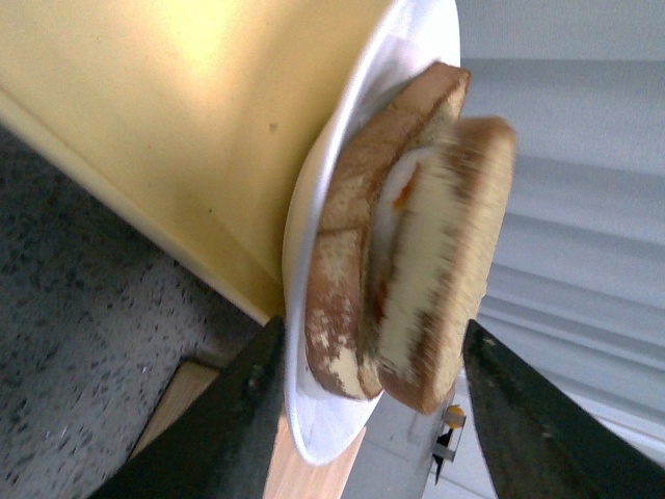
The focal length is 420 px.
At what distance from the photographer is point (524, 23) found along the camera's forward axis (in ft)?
0.975

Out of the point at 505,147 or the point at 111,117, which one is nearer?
the point at 111,117

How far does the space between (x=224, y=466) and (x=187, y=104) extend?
8.4 cm

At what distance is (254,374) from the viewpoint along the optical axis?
0.078 meters

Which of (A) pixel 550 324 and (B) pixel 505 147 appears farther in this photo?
(A) pixel 550 324

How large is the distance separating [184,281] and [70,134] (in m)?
0.056

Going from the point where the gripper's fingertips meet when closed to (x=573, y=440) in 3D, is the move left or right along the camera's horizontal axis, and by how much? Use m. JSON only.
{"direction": "right", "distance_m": 0.027}

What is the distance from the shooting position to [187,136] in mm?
106

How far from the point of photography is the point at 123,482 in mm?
56

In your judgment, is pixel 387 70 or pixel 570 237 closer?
pixel 387 70

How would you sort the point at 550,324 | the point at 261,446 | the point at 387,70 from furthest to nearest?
the point at 550,324
the point at 387,70
the point at 261,446

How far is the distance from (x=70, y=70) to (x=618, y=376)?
3.376 ft

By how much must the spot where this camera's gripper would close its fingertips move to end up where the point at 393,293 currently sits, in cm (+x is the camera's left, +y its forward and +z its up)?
(-0.7, 1.6, 0.8)

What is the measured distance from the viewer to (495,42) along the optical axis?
0.319 metres

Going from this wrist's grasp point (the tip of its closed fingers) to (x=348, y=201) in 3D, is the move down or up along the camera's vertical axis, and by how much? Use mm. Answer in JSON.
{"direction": "up", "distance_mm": 34}

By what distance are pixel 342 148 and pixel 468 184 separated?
45mm

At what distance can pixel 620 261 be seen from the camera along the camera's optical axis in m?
0.493

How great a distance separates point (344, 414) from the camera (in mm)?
177

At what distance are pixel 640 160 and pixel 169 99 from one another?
15.71 inches

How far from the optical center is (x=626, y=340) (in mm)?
674

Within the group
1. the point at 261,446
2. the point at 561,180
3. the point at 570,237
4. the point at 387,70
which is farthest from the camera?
the point at 570,237

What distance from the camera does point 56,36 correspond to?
6.9cm

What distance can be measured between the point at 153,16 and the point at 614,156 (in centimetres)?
39.9

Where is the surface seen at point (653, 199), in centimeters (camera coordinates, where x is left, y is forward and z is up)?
(-30.5, 39.0, 5.4)

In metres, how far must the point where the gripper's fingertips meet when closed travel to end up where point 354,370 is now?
0.031

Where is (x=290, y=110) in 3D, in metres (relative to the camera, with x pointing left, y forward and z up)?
(0.014, 0.141, 0.050)

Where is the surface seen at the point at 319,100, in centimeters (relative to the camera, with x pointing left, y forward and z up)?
(0.5, 15.5, 5.8)
